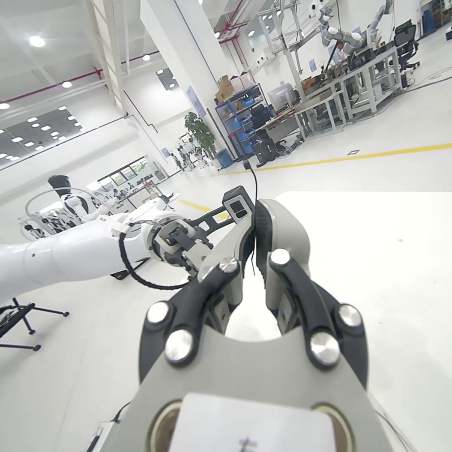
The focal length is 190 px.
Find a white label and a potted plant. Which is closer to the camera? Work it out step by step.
White label: at (211, 423), depth ≈ 4.4 cm
Potted plant: at (194, 123), depth ≈ 515.6 cm
Depths: 4.4 < 515.6
Answer: white label
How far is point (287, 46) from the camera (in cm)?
382.7
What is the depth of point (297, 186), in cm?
252.9
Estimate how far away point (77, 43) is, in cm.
476.1
